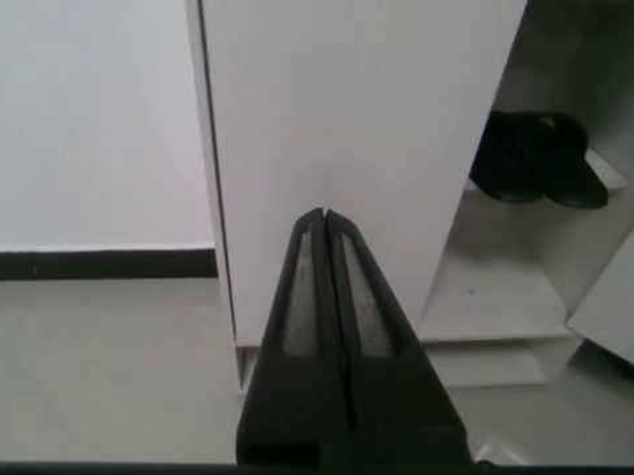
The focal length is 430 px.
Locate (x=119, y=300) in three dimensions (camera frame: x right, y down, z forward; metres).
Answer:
(-0.358, 0.113, 0.752)

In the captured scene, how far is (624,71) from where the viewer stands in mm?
525

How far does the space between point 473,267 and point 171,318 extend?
1.663 ft

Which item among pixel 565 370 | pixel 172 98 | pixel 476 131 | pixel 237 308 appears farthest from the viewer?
pixel 565 370

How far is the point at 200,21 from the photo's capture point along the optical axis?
283 millimetres

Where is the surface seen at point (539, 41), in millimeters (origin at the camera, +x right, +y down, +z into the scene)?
(298, -264, 598)

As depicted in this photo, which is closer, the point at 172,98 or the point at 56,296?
the point at 172,98

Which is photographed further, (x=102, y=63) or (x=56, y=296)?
(x=56, y=296)

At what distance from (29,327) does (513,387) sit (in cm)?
80.3

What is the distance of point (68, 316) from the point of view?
28.31 inches

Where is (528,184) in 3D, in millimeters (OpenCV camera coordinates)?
(228, -58, 481)

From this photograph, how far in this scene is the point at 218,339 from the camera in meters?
0.706

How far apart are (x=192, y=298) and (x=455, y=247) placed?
1.514 feet

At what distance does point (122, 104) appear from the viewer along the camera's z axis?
1.910ft

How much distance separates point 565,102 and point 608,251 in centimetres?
22.5

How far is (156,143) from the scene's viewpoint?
0.626m

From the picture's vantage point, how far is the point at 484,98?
0.356 metres

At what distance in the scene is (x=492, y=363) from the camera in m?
0.695

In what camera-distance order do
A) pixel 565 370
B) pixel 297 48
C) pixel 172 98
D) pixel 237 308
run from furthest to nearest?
pixel 565 370, pixel 172 98, pixel 237 308, pixel 297 48

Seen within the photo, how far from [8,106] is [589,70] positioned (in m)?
0.782

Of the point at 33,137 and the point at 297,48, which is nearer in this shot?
the point at 297,48

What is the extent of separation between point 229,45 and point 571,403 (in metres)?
0.706

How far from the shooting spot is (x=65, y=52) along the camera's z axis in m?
0.531
